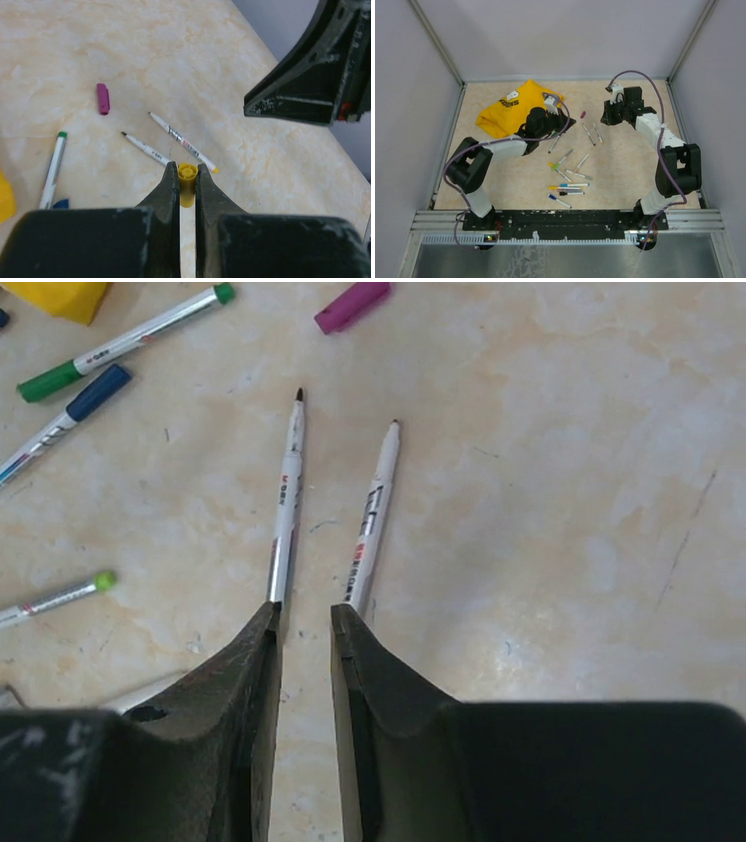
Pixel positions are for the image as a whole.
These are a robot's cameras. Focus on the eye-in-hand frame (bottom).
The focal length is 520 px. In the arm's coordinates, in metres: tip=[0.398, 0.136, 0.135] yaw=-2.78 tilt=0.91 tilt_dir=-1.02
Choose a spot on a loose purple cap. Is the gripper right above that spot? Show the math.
Loose purple cap: pixel (353, 297)
Spot straight below the gripper: (365, 583)
Gap right in the picture ≈ -0.005 m
Gap up in the picture ≈ 0.140 m
Picture right, in the arm's axes = (cos(yaw), sin(yaw)) = (cos(-2.78), sin(-2.78)) = (-0.935, -0.354)
Picture up, in the arm's axes = (-sin(yaw), cos(yaw)) = (0.354, -0.935)
Move = gap right * picture right + gap up * picture up = -0.005 * (-0.935, -0.354) + 0.140 * (0.354, -0.935) = (0.054, -0.129) m
Target = tip + move = (0.398, 0.136) + (0.054, -0.129) = (0.452, 0.007) m
Distance to move = sqrt(0.054^2 + (-0.129)^2) = 0.140 m
Lined up (within 0.02 m)? 0.140 >= 0.02, so no
